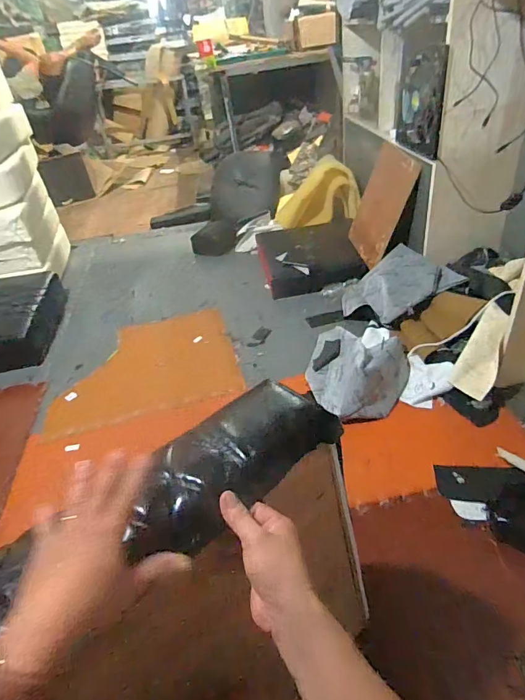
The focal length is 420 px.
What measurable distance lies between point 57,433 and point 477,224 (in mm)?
1546

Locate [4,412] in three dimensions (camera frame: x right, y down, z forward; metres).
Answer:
(-0.859, 0.206, 1.445)

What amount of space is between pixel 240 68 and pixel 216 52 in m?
0.14

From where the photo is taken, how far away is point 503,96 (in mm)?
1222

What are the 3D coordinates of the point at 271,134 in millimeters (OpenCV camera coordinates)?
(51, -1195, 2343)

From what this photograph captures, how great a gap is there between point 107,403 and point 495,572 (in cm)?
115.1

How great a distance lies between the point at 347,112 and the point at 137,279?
1304mm

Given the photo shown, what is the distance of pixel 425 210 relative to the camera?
4.818 ft

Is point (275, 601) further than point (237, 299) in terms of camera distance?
No

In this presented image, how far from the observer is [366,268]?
5.479 ft

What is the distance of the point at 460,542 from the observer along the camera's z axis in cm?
93.4

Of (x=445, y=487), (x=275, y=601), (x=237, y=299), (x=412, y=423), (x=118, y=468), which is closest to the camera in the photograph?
(x=275, y=601)

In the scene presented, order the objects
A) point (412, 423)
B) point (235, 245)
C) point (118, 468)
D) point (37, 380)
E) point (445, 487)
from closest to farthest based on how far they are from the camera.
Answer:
point (118, 468) → point (445, 487) → point (412, 423) → point (37, 380) → point (235, 245)

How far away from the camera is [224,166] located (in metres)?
2.27

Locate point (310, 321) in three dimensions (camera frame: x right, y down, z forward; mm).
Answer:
(189, -113, 1650)

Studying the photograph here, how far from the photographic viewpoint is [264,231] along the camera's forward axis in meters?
2.20

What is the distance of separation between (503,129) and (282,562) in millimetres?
1423

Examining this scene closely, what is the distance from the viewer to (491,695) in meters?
0.73

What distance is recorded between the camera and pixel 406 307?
4.641 ft

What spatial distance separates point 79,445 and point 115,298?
0.88 m

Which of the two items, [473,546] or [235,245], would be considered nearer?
[473,546]

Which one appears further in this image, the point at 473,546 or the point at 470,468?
the point at 470,468

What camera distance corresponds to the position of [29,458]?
123.0 cm
